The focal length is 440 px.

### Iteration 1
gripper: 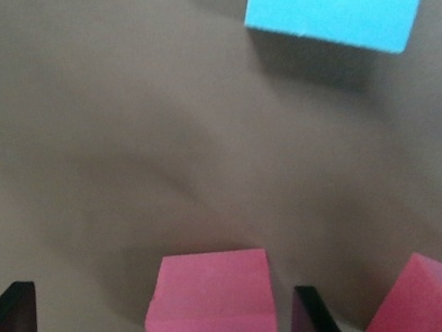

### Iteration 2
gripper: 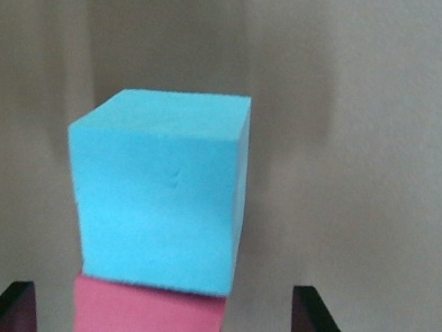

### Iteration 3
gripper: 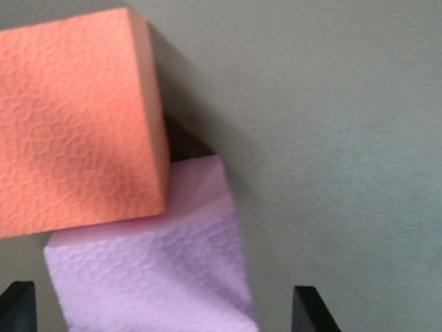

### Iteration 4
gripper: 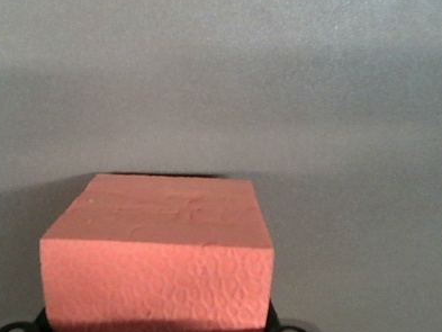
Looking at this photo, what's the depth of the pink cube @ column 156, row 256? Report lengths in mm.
109
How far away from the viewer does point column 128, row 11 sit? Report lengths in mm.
158
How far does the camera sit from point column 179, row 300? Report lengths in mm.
113
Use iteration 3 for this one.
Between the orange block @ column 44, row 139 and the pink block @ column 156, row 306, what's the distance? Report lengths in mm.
61
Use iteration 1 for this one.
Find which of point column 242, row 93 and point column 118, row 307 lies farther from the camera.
point column 118, row 307
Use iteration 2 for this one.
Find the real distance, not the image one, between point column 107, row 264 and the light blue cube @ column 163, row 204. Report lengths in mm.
34
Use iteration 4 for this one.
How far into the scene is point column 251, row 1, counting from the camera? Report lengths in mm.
166
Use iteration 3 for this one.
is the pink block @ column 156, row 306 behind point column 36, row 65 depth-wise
yes
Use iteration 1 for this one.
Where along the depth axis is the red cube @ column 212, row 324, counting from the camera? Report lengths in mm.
188
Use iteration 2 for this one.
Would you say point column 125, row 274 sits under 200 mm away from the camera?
yes
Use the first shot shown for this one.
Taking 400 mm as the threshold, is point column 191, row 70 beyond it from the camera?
no
